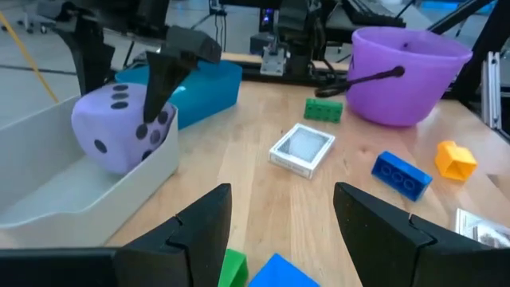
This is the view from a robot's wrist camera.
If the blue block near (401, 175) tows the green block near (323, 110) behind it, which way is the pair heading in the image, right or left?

Right.

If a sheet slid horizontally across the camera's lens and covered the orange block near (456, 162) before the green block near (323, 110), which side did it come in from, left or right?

Right.

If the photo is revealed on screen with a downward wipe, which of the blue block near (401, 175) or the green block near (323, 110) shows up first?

The green block.

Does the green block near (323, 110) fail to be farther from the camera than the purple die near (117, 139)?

No.

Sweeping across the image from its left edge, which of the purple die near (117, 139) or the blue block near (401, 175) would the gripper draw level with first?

The purple die.

